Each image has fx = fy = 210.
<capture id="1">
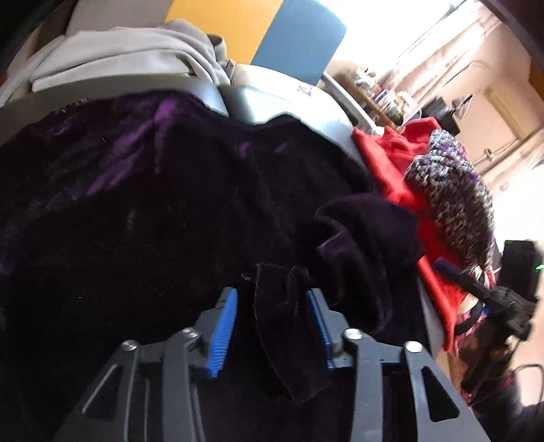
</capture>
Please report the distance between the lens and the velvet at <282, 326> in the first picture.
13.0 centimetres.
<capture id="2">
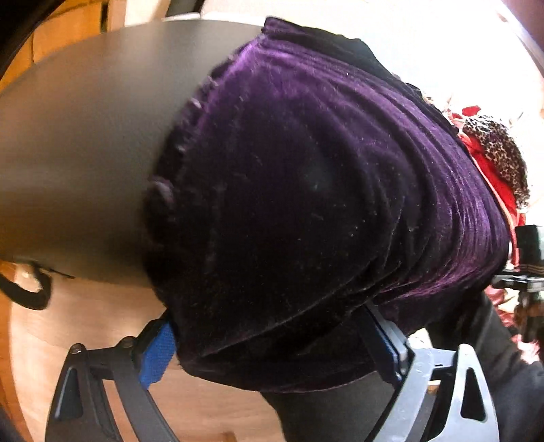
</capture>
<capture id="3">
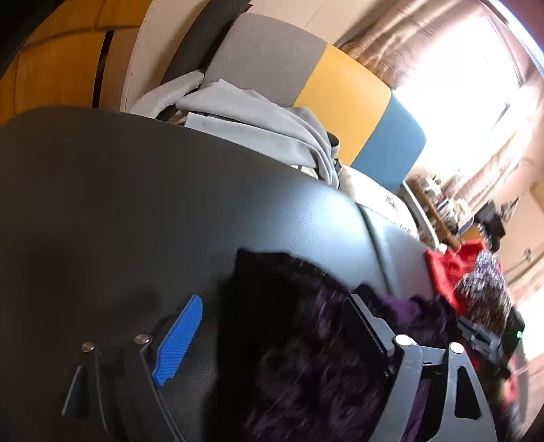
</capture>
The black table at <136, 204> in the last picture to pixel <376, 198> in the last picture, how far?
81.8 centimetres.
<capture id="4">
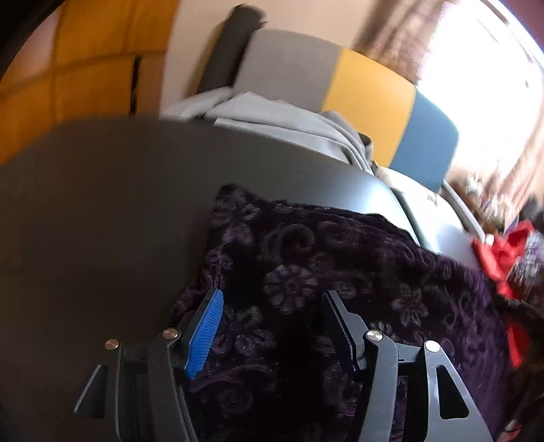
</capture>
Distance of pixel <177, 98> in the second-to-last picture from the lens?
43.6 centimetres.
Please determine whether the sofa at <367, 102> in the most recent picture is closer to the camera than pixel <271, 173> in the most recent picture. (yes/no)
No.
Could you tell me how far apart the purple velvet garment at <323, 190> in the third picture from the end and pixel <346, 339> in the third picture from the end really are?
7.6 centimetres.
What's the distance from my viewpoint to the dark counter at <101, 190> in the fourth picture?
15.5 centimetres.
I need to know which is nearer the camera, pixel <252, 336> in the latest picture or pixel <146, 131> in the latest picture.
Pixel <252, 336> in the latest picture.
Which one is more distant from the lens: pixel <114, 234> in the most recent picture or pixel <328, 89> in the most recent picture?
Pixel <328, 89> in the most recent picture.
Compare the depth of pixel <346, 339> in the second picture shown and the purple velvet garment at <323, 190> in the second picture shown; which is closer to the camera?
The purple velvet garment at <323, 190> in the second picture shown.
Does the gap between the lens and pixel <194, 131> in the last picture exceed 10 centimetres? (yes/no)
Yes.
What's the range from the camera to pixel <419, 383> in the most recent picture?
4.9 centimetres.
